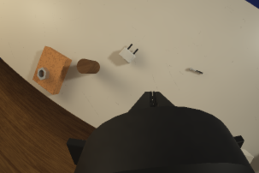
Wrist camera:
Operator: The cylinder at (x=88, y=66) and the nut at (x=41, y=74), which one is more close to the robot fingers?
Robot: Pretty sure it's the cylinder.
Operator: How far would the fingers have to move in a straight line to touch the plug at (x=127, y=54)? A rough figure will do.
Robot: 23 centimeters away.
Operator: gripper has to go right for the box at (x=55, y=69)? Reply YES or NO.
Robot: NO
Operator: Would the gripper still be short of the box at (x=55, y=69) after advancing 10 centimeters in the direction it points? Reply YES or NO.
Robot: YES
